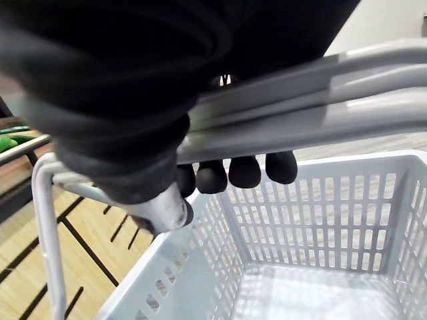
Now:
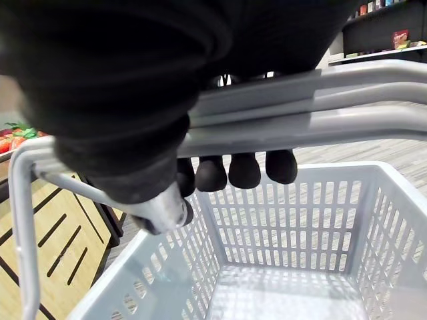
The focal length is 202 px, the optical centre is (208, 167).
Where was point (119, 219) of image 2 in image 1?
hidden
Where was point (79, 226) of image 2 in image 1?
hidden
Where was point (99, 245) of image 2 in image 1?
hidden
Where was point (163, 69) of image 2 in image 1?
on the gripper
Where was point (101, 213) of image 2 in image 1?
hidden
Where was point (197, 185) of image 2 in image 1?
on the gripper
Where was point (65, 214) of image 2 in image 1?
hidden
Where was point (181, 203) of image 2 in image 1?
on the gripper
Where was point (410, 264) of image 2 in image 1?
out of view
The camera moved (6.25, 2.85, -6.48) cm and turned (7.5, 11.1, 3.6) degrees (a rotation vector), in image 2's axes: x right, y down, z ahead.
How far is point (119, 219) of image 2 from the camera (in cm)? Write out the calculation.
In image 1: hidden, so can't triangulate
Estimated depth ~ 125.6 cm
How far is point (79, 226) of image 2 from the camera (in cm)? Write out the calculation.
In image 1: hidden, so can't triangulate
Estimated depth ~ 92.8 cm
